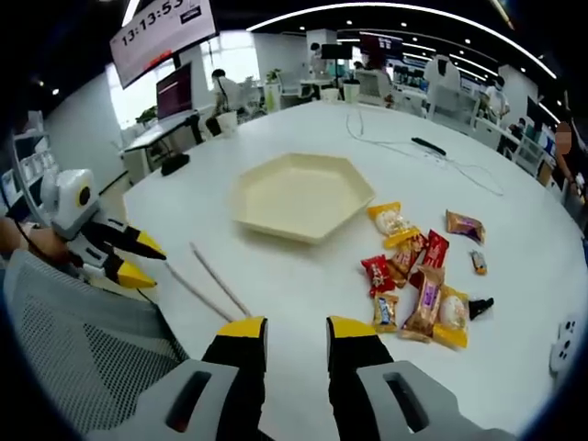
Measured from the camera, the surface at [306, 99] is 339.6 cm away.
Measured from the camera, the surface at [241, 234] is 26.3 cm away.
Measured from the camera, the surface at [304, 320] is 17.6 cm away.
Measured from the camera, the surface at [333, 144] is 45.3 cm away.
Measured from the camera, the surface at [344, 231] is 25.2 cm away.
